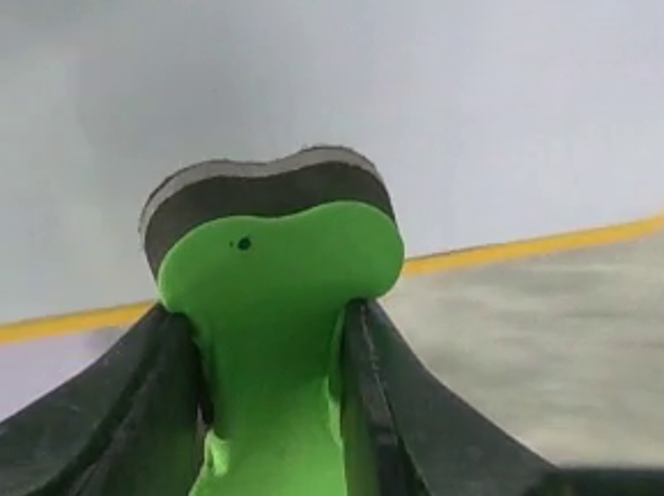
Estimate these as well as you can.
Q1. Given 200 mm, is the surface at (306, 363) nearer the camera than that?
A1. yes

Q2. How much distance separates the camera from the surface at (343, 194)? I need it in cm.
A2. 12.8

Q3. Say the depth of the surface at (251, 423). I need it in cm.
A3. 14.0

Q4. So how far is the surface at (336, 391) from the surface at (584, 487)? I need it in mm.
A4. 108

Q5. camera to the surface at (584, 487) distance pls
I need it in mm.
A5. 35

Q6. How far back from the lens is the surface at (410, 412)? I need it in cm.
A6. 9.5

